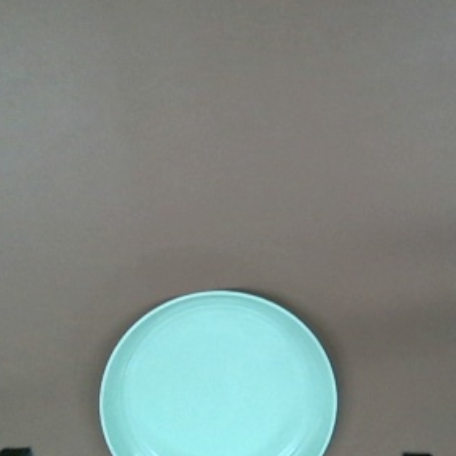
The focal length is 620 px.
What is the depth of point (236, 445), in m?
0.545
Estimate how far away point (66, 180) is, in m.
0.511
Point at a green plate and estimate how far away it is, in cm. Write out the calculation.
Pixel: (219, 403)
Edges: (100, 403), (337, 403)
Size in the image = 337 - 100 = 237 px
Actual size: about 19.8 cm
Distance = focal length * actual size / size in the image = 620 * 19.8 / 237 = 51.8 cm
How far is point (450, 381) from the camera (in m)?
0.548
